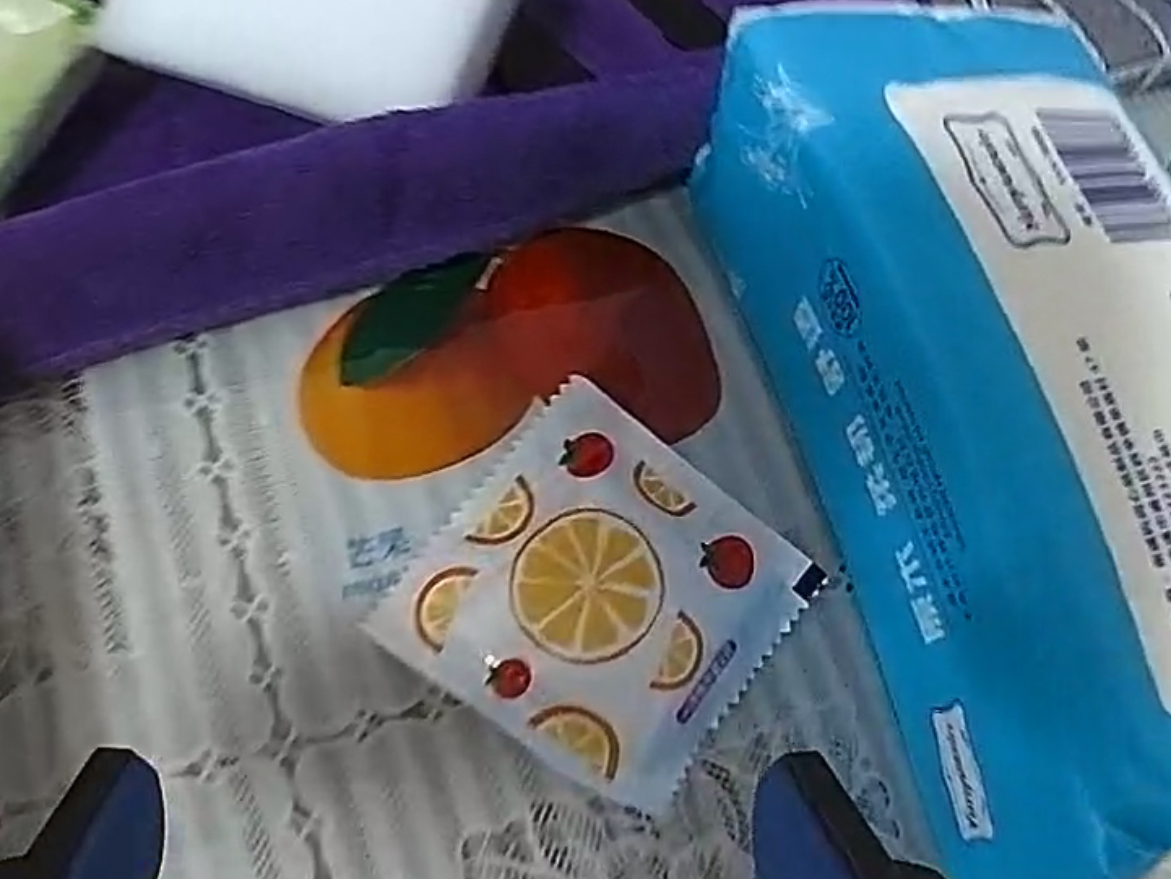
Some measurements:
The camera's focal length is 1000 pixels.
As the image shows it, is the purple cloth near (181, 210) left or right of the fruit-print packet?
left
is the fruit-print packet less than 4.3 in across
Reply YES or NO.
YES
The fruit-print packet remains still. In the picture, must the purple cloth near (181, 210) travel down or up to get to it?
down
